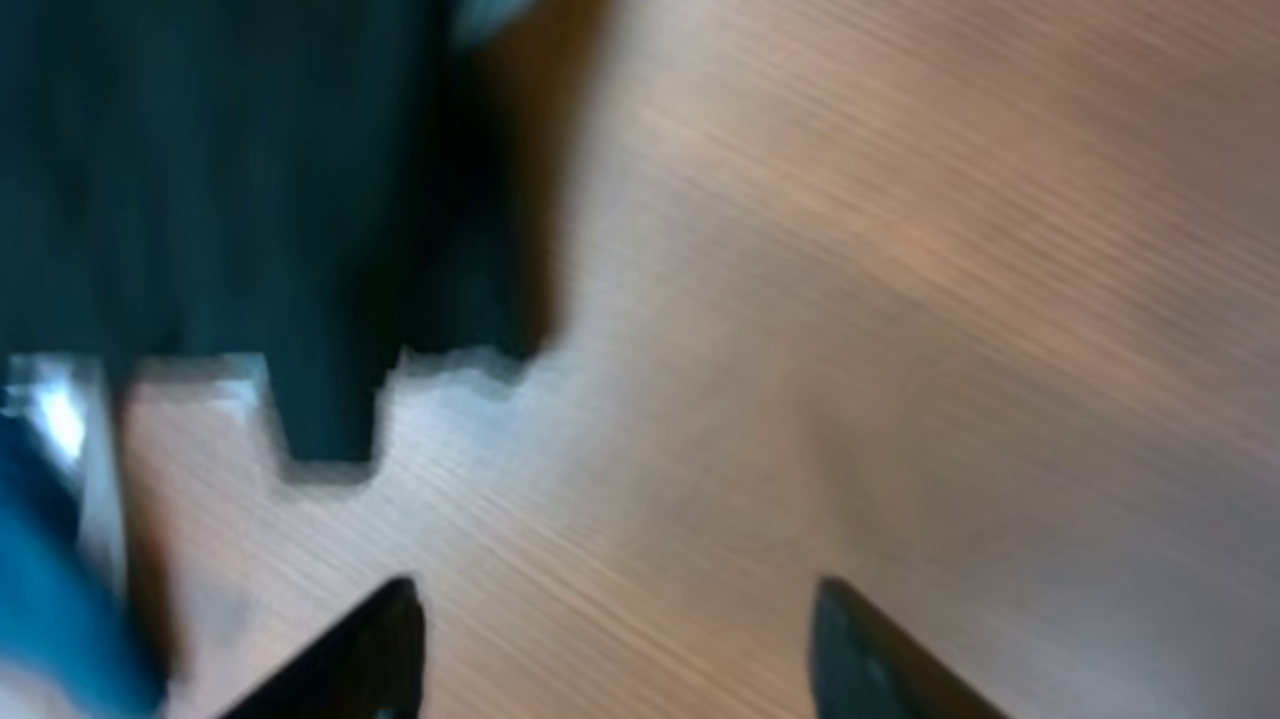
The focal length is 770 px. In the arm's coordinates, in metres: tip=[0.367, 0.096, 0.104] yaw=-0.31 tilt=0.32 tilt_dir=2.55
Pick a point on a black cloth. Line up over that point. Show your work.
Black cloth: pixel (183, 154)
Spot straight below the gripper: (761, 319)
Offset right in the image ≈ -0.113 m
Offset up in the image ≈ 0.045 m
Image right, in the arm's axes = (cos(yaw), sin(yaw)) = (cos(-0.31), sin(-0.31)) = (0.952, -0.305)
Image up, in the arm's axes = (-sin(yaw), cos(yaw)) = (0.305, 0.952)
Move = offset right · image right + offset up · image up = -0.113 · (0.952, -0.305) + 0.045 · (0.305, 0.952) = (-0.094, 0.077) m
New position = tip + move = (0.367, 0.096) + (-0.094, 0.077) = (0.273, 0.173) m
Length of the move = √((-0.094)² + 0.077²) = 0.122 m
Lined up before the move (within 0.02 m)? 0.122 ≥ 0.02, so no
